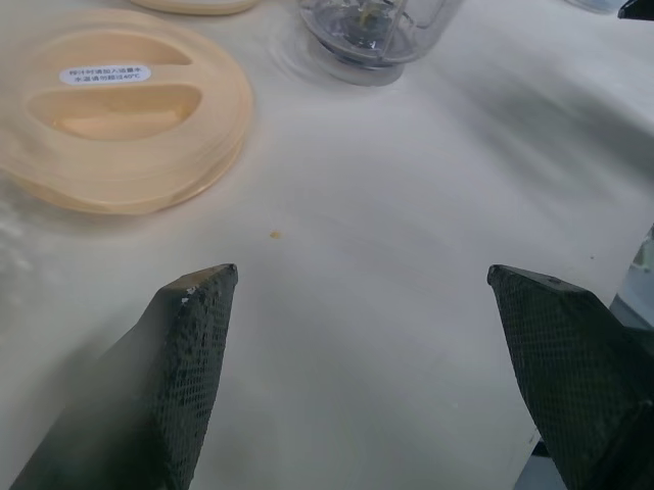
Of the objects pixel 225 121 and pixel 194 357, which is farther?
pixel 225 121

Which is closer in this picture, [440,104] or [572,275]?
[572,275]

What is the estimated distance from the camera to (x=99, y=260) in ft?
0.538

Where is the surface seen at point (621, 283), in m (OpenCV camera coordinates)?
(0.168, 0.021, 0.224)

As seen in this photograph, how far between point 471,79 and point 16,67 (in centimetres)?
28.6

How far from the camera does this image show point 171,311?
6.8 centimetres

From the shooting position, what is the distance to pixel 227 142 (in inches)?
8.08

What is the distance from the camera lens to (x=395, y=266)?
196mm

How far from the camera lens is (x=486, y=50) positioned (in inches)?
13.21

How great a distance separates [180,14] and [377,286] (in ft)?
0.774

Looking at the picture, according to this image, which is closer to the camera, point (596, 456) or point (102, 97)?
point (596, 456)

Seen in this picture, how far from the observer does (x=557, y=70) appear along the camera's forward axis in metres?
0.345

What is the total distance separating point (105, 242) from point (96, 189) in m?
0.024

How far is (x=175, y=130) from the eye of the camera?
192mm

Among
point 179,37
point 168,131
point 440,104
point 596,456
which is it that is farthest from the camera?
point 440,104

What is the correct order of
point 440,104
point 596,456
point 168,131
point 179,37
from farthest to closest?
point 440,104 → point 179,37 → point 168,131 → point 596,456

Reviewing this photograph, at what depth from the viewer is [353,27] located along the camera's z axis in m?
0.250

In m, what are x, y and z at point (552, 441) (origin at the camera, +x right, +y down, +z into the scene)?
(0.042, 0.036, 0.073)

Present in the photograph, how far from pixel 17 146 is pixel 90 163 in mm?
28

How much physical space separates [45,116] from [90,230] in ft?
0.201

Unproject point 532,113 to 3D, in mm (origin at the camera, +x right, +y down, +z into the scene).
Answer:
(156, -100, 299)

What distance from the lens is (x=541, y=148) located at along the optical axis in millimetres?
277

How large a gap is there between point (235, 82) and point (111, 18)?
0.258 feet
